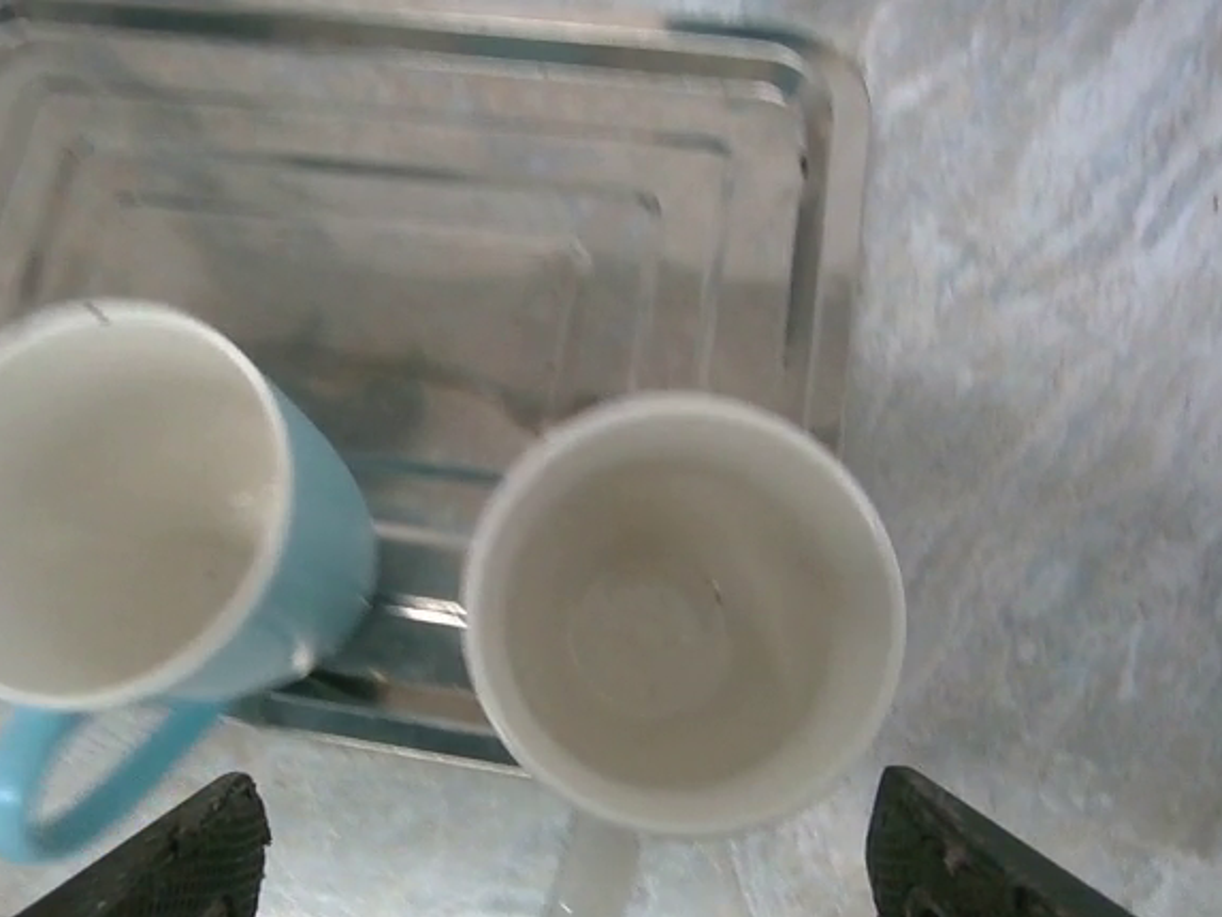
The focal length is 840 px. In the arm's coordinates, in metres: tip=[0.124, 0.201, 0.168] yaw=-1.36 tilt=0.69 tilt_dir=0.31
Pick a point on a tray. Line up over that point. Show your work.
Tray: at (465, 224)
Spot straight below the gripper: (595, 774)
Offset right in the image ≈ -0.047 m
Offset up in the image ≈ 0.176 m
Image right, in the arm's axes = (cos(yaw), sin(yaw)) = (cos(-1.36), sin(-1.36)) = (0.209, -0.978)
Image up, in the arm's axes = (-sin(yaw), cos(yaw)) = (0.978, 0.209)
Move = offset right × image right + offset up × image up = -0.047 × (0.209, -0.978) + 0.176 × (0.978, 0.209) = (0.162, 0.083) m
Goal = tip + move = (0.124, 0.201) + (0.162, 0.083) = (0.286, 0.284) m
Length of the move = √(0.162² + 0.083²) = 0.182 m
Lined up before moving (within 0.02 m)? 0.182 ≥ 0.02, so no
